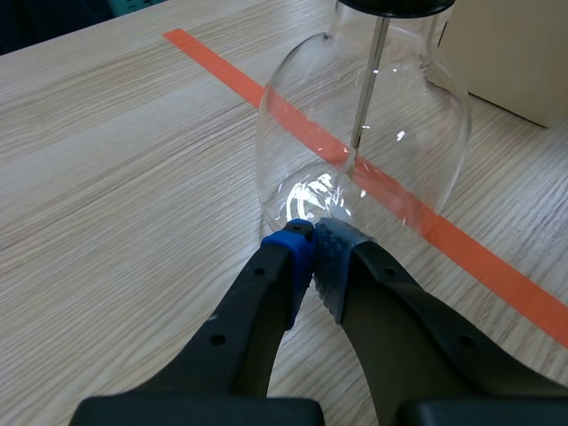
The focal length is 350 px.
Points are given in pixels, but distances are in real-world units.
The distance separating the spot at (294, 255) and the spot at (227, 99) is roughly nineteen centimetres.
The depth of the spot at (227, 99) is twenty-six centimetres.
The spot at (324, 320) is at a depth of sixteen centimetres.
The distance between the lens and the spot at (397, 227) is nineteen centimetres.
